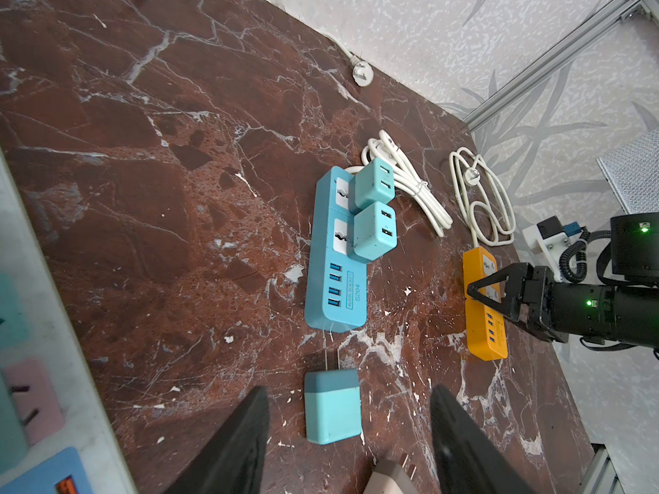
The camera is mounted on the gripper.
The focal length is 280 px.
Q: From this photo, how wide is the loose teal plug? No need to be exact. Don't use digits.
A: five centimetres
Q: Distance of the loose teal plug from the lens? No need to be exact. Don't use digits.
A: twenty-two centimetres
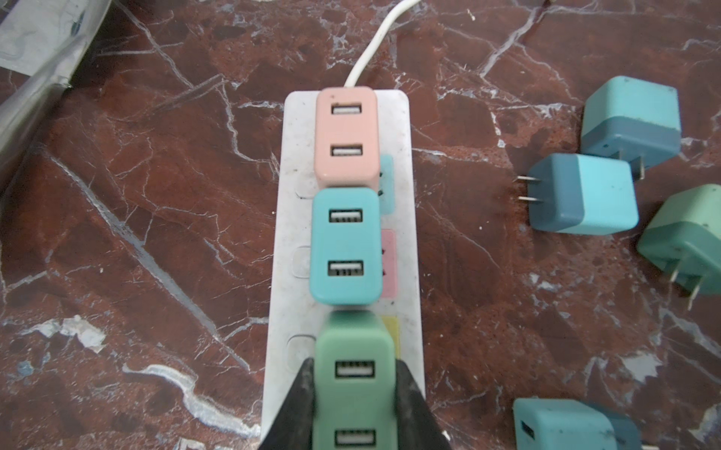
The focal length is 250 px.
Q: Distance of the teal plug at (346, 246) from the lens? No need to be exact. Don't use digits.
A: nine centimetres
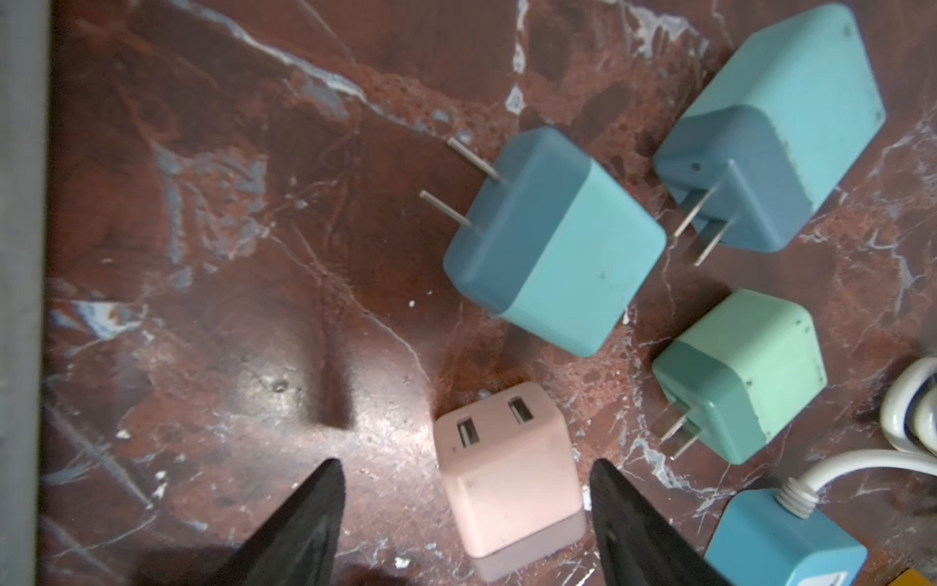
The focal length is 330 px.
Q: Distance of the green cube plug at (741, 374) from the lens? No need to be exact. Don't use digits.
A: eleven centimetres
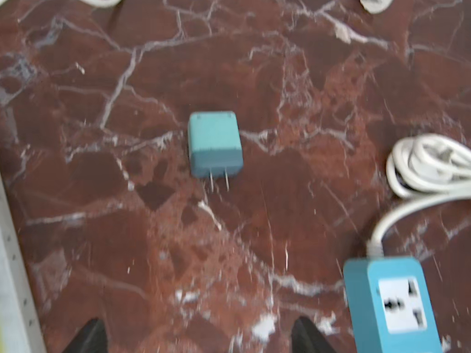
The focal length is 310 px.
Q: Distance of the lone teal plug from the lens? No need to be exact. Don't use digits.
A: twenty-five centimetres
